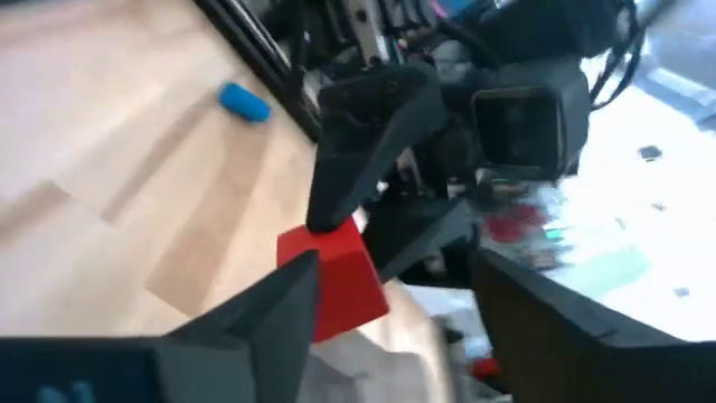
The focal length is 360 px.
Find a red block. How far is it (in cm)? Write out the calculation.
Position in the image: (335, 279)
Edge pixels: (311, 231), (352, 328)
Size in the image = sqrt((352 - 311)^2 + (328 - 231)^2) = 105 px
True size: about 3.5 cm
Depth = focal length * true size / size in the image = 360 * 3.5 / 105 = 12.0 cm
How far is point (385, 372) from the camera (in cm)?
38.3
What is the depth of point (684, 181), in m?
3.557
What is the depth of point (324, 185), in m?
0.139
